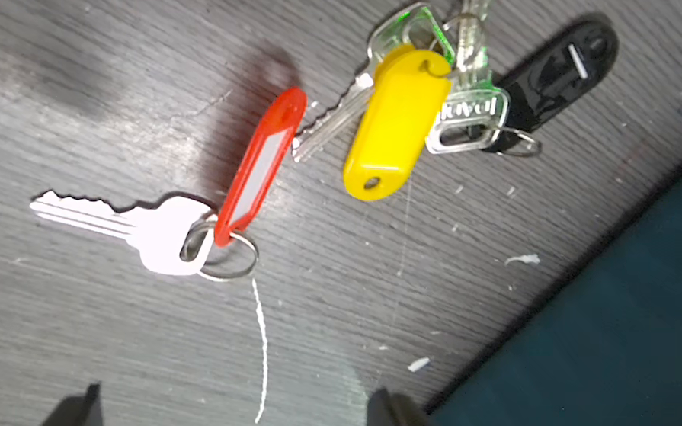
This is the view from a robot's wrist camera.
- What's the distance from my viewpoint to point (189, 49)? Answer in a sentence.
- In camera coordinates, point (189, 49) has a depth of 11.9 cm.
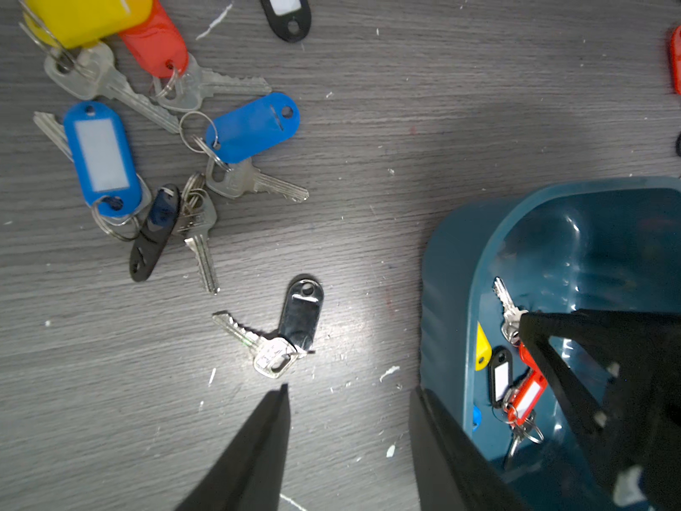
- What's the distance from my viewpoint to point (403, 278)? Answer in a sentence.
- In camera coordinates, point (403, 278) has a depth of 18.8 cm.
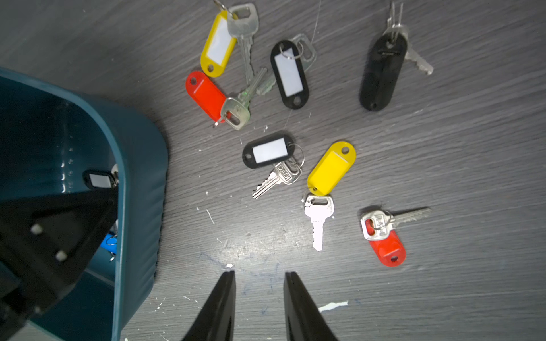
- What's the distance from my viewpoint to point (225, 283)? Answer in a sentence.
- In camera coordinates, point (225, 283) has a depth of 8.6 cm.
